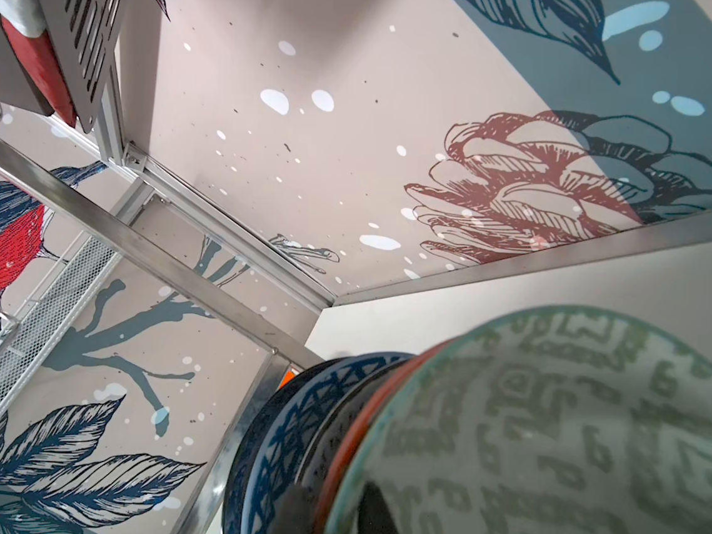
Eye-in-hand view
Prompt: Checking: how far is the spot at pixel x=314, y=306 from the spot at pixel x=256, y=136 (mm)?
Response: 360 mm

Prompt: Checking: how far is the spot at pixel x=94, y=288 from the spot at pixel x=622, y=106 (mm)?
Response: 631 mm

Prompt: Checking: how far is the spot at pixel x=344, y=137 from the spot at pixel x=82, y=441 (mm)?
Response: 572 mm

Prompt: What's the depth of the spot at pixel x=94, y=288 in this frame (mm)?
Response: 579 mm

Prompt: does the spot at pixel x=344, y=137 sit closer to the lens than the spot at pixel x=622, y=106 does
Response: no

